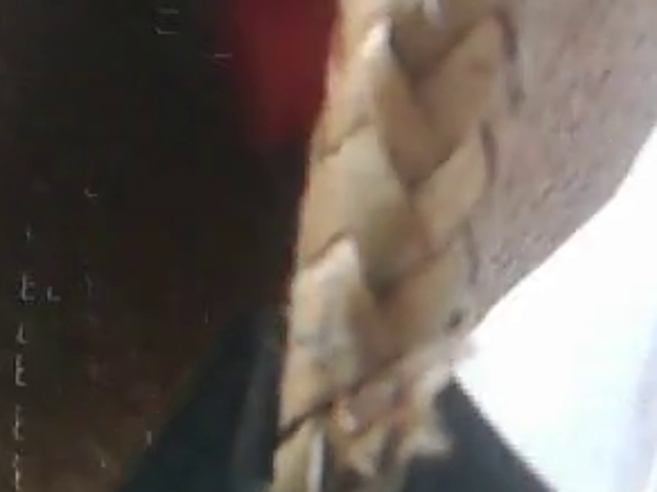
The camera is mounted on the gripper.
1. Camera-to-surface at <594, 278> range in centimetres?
39.9 centimeters
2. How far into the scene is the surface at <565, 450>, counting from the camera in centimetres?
36.2 centimeters
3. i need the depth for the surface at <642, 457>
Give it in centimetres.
35.5 centimeters
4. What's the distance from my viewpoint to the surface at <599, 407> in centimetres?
36.9 centimeters
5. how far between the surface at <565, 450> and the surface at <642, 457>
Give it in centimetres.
2.3 centimeters
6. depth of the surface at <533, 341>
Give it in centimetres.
38.8 centimeters
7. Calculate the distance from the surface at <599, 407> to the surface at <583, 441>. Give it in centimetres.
1.3 centimeters
